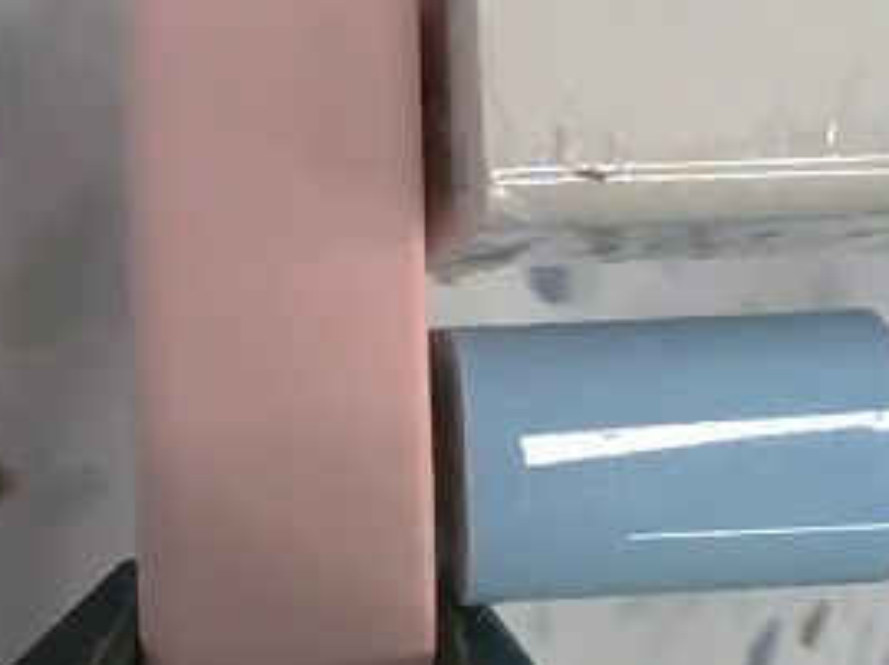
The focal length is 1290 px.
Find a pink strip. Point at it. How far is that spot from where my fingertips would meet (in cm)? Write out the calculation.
Where the fingertips would meet: at (295, 591), depth ≈ 14.8 cm
Pink strip: at (284, 442), depth ≈ 11.2 cm
Ahead = object depth - fingertip depth = 11.2 - 14.8 = -3.6 cm
Right of the fingertips ≈ 0.1 cm
Down from the fingertips ≈ -1.9 cm
Straight-line distance = √(ahead² + right² + down²) = √((-3.6)² + 0.1² + (-1.9)²) = 4.1 cm
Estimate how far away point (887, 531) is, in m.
0.117
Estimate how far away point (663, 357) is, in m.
0.119
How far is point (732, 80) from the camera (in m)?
0.101
